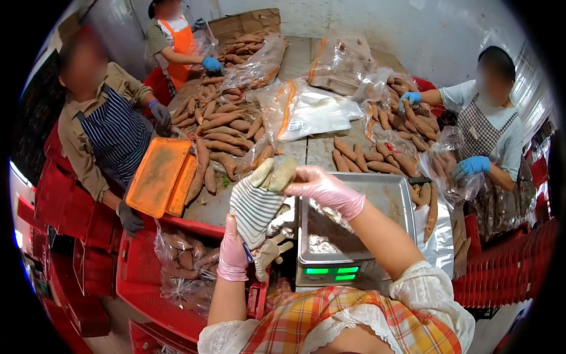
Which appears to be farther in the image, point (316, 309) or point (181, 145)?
point (181, 145)

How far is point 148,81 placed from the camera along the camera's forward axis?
1.571 m

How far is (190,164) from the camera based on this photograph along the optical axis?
0.580 metres

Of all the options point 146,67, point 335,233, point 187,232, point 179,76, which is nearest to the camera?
point 335,233

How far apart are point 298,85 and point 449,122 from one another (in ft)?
7.742

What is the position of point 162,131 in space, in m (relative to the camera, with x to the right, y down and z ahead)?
(-0.610, -0.220, 0.715)

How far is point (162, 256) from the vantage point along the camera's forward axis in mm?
542

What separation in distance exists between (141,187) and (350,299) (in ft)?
2.309

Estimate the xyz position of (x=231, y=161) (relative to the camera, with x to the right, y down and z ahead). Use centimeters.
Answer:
(-19.1, -5.1, 59.8)

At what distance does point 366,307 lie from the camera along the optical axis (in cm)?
20.6

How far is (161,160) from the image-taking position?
0.550 m

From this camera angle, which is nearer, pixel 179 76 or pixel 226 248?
pixel 226 248

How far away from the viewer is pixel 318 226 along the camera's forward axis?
0.437 meters

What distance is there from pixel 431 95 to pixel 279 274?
1.308 m

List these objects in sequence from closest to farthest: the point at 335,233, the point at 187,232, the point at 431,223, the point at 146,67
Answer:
1. the point at 335,233
2. the point at 431,223
3. the point at 187,232
4. the point at 146,67

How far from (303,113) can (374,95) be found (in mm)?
355

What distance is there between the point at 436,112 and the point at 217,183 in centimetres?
212.0

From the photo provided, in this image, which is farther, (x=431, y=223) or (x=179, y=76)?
(x=179, y=76)

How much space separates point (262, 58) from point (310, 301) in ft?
3.261

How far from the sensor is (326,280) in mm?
432

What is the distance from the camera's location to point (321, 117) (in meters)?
0.728

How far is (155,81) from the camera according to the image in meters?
1.508

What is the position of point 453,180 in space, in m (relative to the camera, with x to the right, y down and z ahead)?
(0.669, 0.016, 0.497)
